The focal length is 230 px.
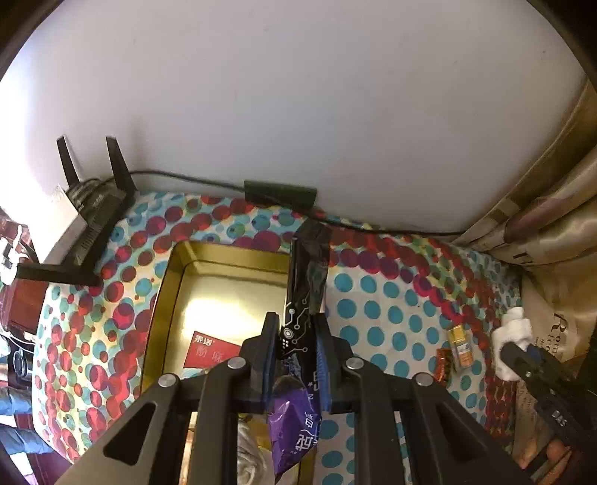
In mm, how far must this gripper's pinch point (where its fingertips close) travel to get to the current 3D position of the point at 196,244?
137

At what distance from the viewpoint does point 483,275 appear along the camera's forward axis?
0.321m

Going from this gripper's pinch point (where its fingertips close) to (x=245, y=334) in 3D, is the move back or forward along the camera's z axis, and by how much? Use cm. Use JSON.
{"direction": "forward", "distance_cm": 9.6}

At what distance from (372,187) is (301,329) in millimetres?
241

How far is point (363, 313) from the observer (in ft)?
0.853

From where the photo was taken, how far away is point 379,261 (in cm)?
29.7

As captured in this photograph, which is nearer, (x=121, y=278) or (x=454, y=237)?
(x=121, y=278)

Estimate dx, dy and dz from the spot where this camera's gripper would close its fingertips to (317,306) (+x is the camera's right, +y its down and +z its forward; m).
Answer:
(0.012, -0.009, -0.013)

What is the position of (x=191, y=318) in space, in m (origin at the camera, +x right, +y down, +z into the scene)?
(-0.111, 0.067, 0.223)

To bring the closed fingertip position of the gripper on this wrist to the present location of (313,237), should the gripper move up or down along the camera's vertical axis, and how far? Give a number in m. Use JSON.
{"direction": "up", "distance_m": 0.046}

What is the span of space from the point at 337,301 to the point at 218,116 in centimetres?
25.3

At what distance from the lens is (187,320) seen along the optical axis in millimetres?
221

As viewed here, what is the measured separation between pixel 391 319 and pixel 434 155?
212 mm

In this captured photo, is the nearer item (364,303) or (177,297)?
(177,297)

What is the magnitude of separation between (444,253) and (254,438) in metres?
0.371

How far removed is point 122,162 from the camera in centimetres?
21.5

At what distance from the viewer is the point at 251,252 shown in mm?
220

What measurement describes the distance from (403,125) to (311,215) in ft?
0.562

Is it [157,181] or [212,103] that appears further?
[157,181]

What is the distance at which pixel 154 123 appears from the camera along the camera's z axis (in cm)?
20.6

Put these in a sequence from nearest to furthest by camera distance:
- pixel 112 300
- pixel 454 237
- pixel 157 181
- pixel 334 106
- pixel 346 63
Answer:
1. pixel 346 63
2. pixel 334 106
3. pixel 112 300
4. pixel 157 181
5. pixel 454 237

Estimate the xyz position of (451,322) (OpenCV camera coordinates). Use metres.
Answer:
(0.229, 0.096, 0.269)

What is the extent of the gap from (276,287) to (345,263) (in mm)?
94

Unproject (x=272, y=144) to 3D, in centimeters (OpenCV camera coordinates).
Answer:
(-2.6, -13.1, 24.2)

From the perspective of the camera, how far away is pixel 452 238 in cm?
33.1

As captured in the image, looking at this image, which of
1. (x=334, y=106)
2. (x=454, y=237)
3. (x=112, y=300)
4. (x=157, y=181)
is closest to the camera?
(x=334, y=106)

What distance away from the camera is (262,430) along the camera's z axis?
0.578 ft
